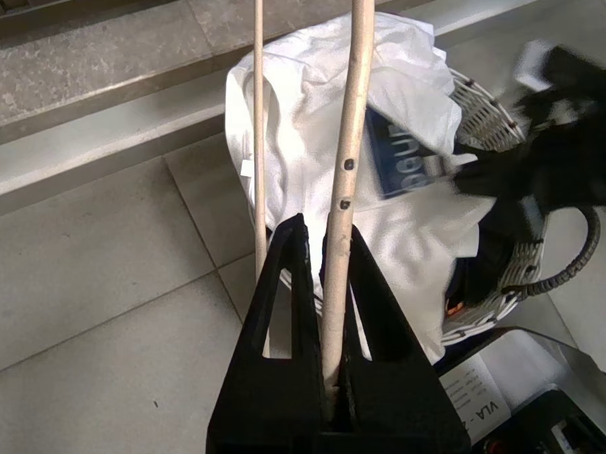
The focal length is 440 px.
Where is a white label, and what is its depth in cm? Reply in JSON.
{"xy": [468, 384], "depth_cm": 59.3}
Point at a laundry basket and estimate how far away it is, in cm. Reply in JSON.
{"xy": [489, 132], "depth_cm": 59.7}
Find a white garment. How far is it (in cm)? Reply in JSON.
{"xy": [418, 227], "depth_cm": 46.7}
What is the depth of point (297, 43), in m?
0.451
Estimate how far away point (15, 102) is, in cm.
53.0
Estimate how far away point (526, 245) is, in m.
0.552
